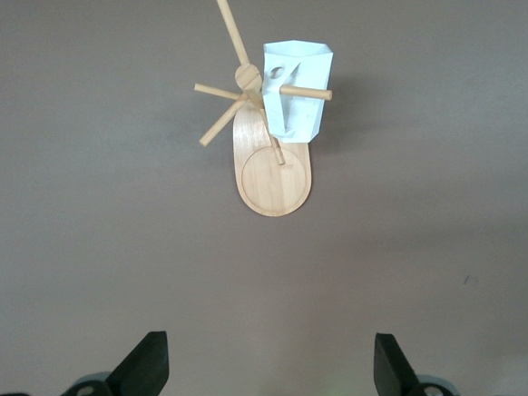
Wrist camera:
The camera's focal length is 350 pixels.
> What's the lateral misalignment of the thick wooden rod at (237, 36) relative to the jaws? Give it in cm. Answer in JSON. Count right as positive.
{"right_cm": -5.2}
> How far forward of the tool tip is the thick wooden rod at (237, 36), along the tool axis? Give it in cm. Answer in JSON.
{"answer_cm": 24.3}
